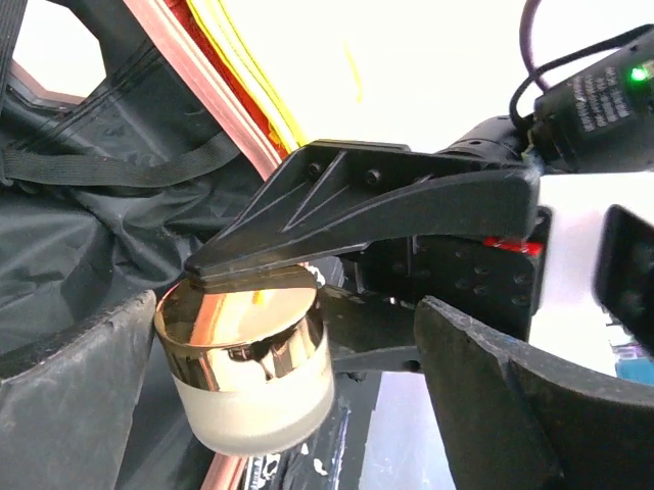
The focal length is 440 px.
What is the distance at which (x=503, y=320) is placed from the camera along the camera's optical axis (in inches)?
7.15

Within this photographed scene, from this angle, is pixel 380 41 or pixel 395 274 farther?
pixel 380 41

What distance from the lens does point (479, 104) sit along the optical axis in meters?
0.70

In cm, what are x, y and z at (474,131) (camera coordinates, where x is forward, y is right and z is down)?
(25.9, 8.3, -6.5)

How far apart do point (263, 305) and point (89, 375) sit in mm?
58

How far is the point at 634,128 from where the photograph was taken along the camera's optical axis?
192 millimetres

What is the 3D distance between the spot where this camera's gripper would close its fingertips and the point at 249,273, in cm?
2.1

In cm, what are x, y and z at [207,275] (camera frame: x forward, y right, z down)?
(15.9, -4.4, 1.1)

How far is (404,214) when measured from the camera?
15.9cm

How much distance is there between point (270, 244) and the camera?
0.16 meters

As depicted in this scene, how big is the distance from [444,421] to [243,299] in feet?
0.24

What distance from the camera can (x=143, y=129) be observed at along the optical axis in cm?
34.2

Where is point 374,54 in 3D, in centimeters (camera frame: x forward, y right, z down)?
(67.1, 7.0, -28.6)

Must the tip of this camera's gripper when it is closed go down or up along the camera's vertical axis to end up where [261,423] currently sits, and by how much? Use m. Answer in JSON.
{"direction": "down", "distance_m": 0.037}

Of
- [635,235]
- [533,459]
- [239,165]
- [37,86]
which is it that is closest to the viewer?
[533,459]

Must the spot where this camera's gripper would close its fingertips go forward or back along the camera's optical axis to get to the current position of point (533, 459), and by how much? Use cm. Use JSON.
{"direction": "back", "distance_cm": 6.8}

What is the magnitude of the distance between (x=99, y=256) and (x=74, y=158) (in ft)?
0.23

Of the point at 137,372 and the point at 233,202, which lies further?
the point at 233,202

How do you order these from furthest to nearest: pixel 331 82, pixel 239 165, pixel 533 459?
pixel 331 82, pixel 239 165, pixel 533 459

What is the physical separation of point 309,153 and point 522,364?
137 millimetres

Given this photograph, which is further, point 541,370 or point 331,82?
point 331,82

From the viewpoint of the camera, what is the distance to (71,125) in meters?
0.29

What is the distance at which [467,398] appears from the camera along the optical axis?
0.11 metres

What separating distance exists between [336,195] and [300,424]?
0.294 feet

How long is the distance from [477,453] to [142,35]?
32.2cm

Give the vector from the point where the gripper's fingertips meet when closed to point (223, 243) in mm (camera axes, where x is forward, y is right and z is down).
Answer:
(21, -26, -20)

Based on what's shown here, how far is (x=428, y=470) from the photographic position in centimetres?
71.9
